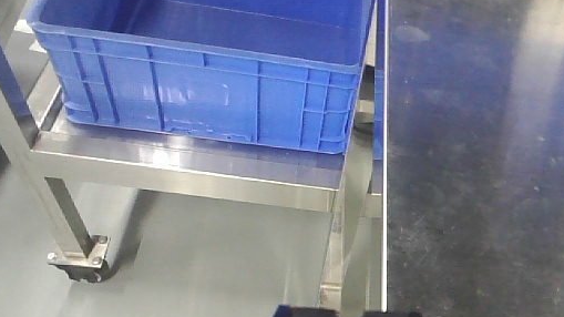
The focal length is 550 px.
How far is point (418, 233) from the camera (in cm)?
26.8
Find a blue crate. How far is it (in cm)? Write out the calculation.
Pixel: (241, 63)
Opposite edges: (55, 69), (360, 69)
Size in pixels = 360 - 55 = 305 px
Physical size: about 39.7 cm
Depth = focal length * physical size / size in pixels = 550 * 39.7 / 305 = 71.6 cm
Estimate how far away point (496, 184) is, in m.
0.293
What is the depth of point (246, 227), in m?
1.249
